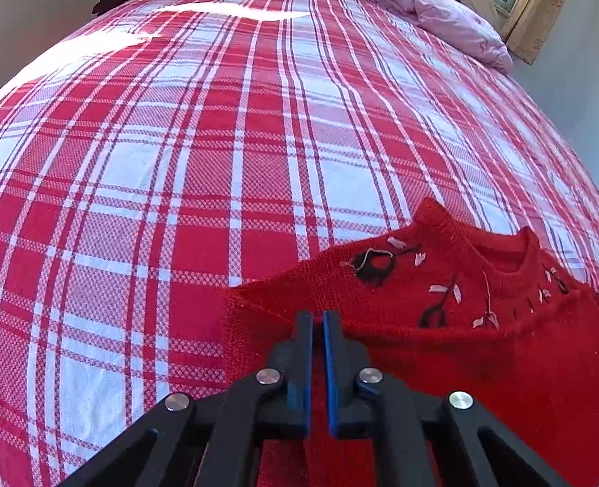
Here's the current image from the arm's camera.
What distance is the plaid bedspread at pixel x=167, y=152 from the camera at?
0.200 m
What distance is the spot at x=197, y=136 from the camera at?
0.216 m
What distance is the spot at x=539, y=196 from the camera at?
0.322 m
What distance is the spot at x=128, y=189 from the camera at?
0.176 m
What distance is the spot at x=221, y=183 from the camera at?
0.194 m
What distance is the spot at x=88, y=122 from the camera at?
0.198 m
